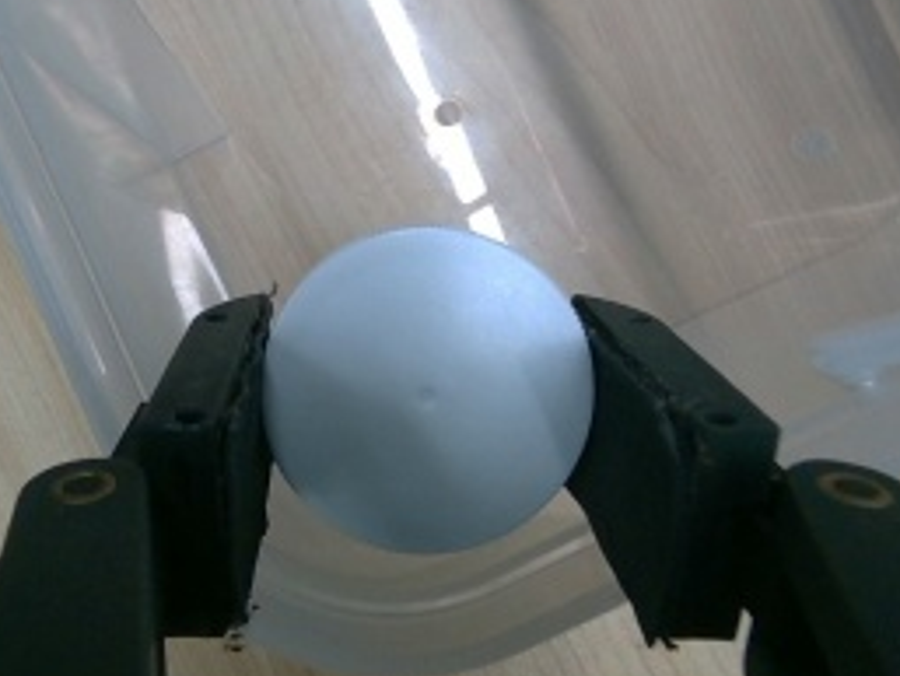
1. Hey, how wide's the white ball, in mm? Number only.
38
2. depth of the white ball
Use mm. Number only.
86
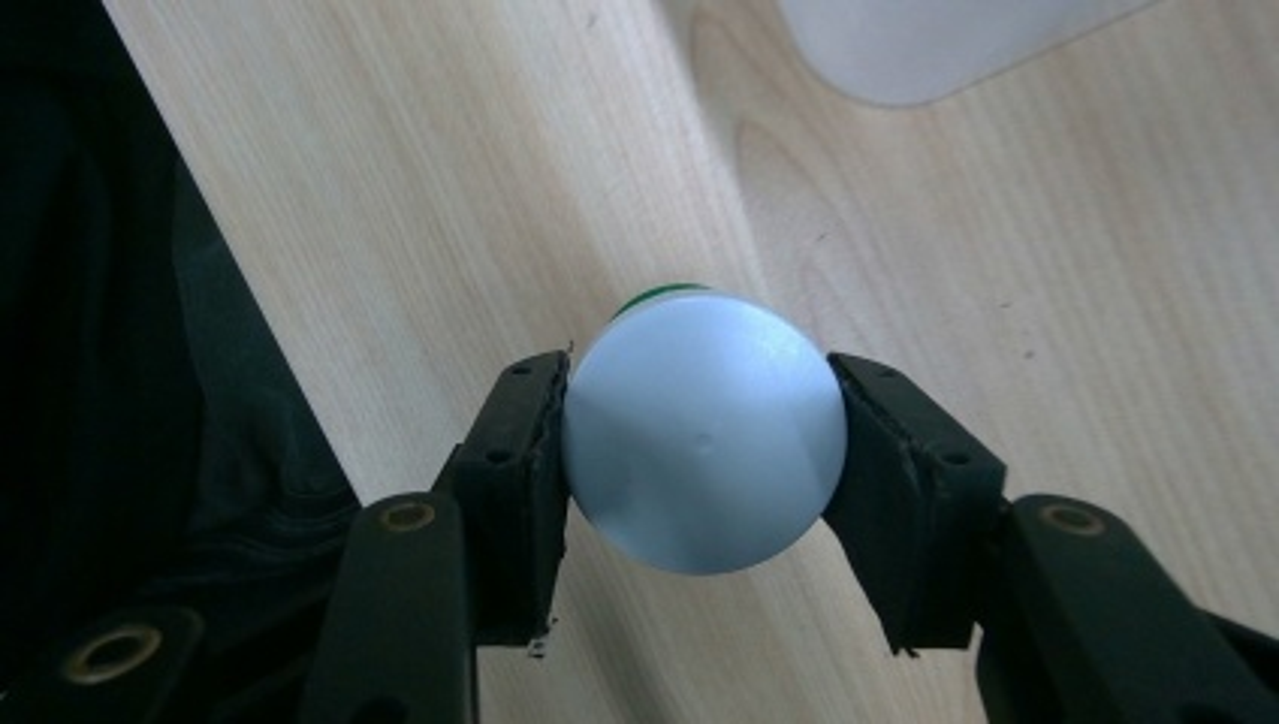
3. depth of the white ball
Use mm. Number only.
86
